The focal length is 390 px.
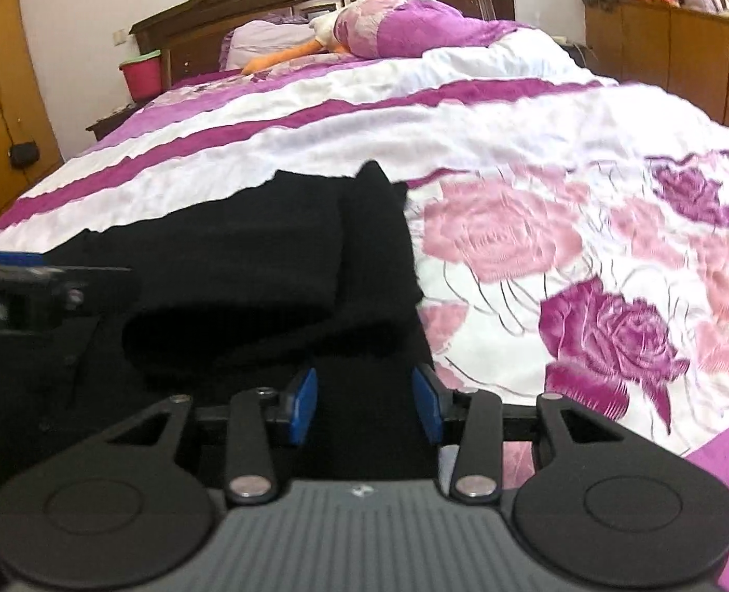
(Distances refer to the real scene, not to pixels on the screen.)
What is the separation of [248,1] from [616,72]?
6.429 ft

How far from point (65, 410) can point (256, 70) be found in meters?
1.50

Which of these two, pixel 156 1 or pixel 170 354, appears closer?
pixel 170 354

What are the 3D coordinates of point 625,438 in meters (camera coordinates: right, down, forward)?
(0.054, 0.030, 0.062)

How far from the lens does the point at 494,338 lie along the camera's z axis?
0.593 ft

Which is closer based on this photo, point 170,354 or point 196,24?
point 170,354

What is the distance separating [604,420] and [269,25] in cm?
204.0

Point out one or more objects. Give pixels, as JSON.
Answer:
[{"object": "black garment", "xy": [253, 252]}]

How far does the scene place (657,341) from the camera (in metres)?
0.16

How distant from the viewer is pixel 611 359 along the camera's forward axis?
0.510 feet

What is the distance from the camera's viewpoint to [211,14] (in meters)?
1.52

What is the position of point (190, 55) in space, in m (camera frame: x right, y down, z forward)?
(-0.919, -1.257, 1.593)

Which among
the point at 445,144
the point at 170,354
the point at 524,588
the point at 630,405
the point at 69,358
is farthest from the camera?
the point at 445,144

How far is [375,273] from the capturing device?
18.8 cm

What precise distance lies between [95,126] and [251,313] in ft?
7.11

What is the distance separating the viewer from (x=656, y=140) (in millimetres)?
328

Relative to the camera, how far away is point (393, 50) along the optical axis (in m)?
0.86

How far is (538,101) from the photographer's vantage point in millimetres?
429
